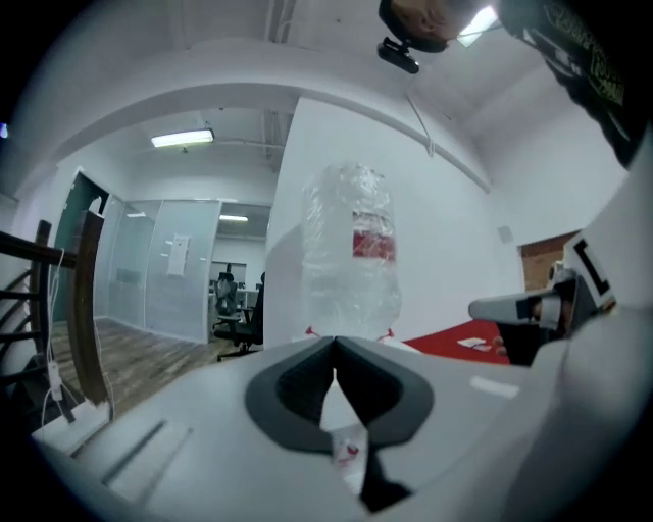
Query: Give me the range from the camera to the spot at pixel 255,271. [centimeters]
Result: The depth of the spot at pixel 255,271 is 497.6 cm.
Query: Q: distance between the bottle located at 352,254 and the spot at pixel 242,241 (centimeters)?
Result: Going straight from the bottle located at 352,254 to the spot at pixel 242,241 covers 567.9 cm.
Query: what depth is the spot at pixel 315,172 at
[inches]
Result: The distance from the camera to the spot at pixel 315,172 is 24.2 in.
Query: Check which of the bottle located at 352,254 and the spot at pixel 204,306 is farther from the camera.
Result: Of the bottle located at 352,254 and the spot at pixel 204,306, the more remote from the camera is the spot at pixel 204,306.
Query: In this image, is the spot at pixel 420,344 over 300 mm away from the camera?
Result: Yes
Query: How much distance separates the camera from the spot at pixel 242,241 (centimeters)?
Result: The spot at pixel 242,241 is at a depth of 499.0 cm.
